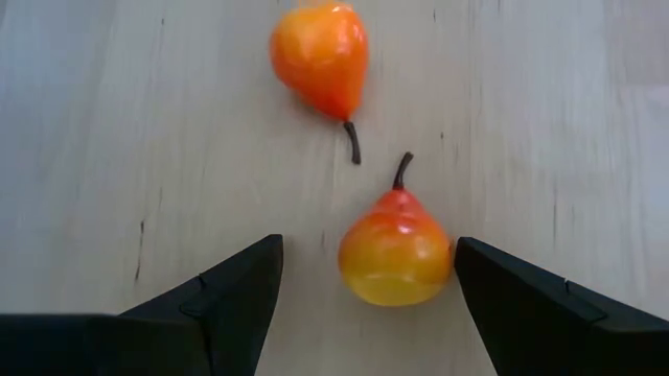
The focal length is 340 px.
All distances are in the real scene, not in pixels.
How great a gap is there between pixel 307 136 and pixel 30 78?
114 mm

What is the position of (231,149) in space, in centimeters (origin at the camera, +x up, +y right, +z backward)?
(1.5, -3.8, -12.1)

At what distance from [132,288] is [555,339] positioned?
0.404 feet

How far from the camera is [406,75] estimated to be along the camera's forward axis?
0.400 feet

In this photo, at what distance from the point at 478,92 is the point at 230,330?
0.108 m

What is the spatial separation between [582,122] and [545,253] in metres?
0.047

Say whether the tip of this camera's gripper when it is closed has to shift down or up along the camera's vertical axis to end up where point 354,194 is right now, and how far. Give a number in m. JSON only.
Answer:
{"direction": "up", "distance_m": 0.018}

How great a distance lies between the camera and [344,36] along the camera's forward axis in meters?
0.098

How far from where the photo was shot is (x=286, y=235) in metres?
0.115

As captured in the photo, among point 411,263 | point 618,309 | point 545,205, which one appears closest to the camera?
point 618,309

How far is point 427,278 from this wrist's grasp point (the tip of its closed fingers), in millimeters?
25

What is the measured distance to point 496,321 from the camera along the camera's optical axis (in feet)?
0.275

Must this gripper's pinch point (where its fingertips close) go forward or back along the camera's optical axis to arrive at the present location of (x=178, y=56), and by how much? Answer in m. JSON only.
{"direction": "forward", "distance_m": 0.020}

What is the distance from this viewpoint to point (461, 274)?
0.103m

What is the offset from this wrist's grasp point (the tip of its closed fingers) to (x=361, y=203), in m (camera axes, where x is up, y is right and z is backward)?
(0.015, -0.002, -0.005)

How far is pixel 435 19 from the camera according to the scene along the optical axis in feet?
0.410

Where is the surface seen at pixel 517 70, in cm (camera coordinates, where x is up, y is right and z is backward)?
(4.3, 6.4, -11.9)

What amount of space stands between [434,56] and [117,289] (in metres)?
0.138

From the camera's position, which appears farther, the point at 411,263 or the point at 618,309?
the point at 411,263

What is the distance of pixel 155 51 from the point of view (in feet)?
0.429

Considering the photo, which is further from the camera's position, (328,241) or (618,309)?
(328,241)

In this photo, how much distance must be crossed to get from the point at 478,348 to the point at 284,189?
8.0 centimetres

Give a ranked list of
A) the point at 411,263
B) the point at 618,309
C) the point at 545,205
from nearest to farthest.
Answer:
1. the point at 618,309
2. the point at 411,263
3. the point at 545,205

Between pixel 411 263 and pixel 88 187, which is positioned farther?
pixel 88 187

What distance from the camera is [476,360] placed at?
10.4 centimetres

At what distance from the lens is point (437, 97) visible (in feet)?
0.392

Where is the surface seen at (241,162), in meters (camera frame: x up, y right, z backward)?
(0.010, -0.034, -0.120)
